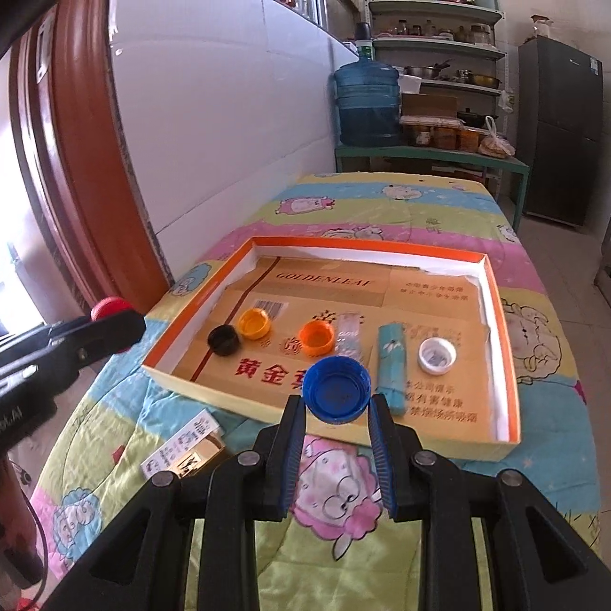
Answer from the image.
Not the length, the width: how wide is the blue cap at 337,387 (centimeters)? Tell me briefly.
3.0 centimeters or so.
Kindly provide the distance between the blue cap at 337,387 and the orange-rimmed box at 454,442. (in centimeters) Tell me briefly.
8.7 centimeters or so.
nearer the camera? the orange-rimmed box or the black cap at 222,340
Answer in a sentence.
The orange-rimmed box is closest.
